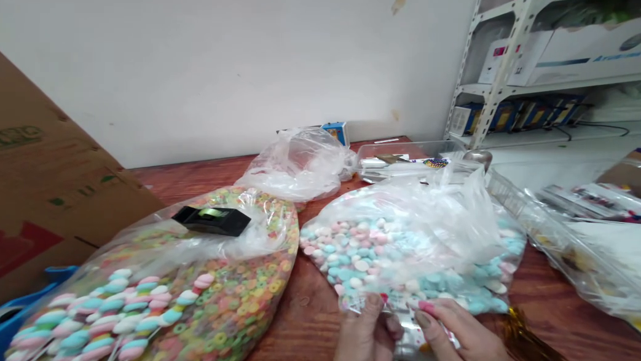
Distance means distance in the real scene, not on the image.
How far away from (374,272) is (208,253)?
0.34 meters

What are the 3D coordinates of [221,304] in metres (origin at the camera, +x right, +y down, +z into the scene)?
(-0.168, 0.286, 0.348)

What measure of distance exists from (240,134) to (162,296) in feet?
3.36

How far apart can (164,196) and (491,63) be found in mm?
1554

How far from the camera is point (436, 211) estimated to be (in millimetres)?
370

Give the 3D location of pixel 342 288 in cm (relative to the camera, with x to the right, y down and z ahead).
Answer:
(4.3, 28.1, 37.1)

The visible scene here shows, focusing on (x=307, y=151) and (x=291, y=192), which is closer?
(x=291, y=192)

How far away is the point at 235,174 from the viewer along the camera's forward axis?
100.3 centimetres

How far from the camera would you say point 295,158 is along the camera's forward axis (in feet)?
2.35

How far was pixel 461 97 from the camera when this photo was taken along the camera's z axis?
919mm

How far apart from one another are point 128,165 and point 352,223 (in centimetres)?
143.9

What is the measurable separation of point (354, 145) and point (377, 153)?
273 mm

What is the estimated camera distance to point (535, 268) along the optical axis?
33.9cm

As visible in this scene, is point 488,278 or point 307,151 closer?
point 488,278

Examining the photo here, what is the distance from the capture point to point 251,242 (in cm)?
40.3

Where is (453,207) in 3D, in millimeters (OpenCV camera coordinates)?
(267, 70, 358)

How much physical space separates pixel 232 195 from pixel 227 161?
644 mm

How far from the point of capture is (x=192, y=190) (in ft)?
3.02

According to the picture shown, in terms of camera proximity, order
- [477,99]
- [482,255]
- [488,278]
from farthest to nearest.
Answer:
[477,99]
[488,278]
[482,255]

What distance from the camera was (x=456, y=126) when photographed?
38.63 inches

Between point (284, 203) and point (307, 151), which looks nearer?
point (284, 203)

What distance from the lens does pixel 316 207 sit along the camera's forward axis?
66.8cm

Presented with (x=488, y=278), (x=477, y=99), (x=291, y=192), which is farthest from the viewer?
(x=477, y=99)
